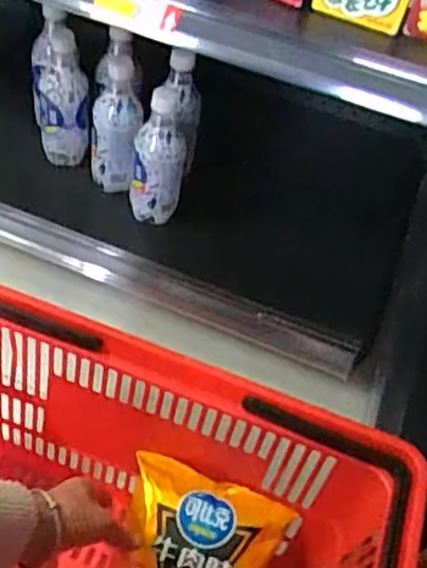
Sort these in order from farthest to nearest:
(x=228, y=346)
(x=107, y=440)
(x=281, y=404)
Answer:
(x=228, y=346)
(x=107, y=440)
(x=281, y=404)

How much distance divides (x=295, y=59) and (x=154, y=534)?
0.482 metres

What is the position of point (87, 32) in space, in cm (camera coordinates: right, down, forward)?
(-15.8, -31.4, 88.0)

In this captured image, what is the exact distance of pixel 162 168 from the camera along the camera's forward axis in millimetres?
888

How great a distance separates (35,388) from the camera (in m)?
0.734

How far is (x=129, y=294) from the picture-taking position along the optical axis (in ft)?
3.134

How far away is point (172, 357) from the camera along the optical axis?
0.668m

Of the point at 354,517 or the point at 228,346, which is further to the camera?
the point at 228,346

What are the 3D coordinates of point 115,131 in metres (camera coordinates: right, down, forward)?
(-0.125, -0.195, 0.906)

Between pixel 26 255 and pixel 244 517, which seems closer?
pixel 244 517

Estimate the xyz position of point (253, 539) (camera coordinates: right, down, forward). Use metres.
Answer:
(0.037, 0.245, 0.702)

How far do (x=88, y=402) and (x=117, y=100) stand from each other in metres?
0.376

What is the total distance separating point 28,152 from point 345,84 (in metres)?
0.683

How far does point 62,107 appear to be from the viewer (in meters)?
0.920

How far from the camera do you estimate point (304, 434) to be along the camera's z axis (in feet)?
2.143

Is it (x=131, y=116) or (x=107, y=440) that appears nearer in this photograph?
(x=107, y=440)

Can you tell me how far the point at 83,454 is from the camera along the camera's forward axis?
2.537ft

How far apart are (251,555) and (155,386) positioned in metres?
0.189

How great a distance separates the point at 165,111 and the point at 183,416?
36.1 centimetres

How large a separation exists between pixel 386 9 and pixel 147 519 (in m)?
0.558

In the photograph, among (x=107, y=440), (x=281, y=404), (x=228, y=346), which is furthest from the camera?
(x=228, y=346)

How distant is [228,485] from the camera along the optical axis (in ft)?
2.393

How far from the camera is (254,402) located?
0.657 m
